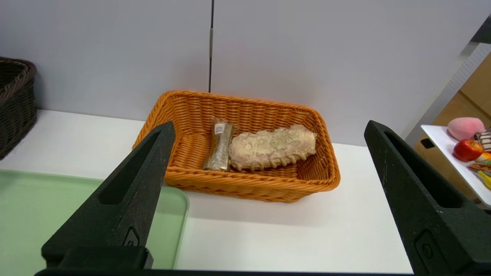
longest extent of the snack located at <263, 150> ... 14.2 cm
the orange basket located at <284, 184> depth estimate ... 33.0 cm
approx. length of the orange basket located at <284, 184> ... 29.5 cm
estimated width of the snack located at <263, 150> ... 6.2 cm
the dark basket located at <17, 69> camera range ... 42.8 cm
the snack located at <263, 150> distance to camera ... 41.7 cm
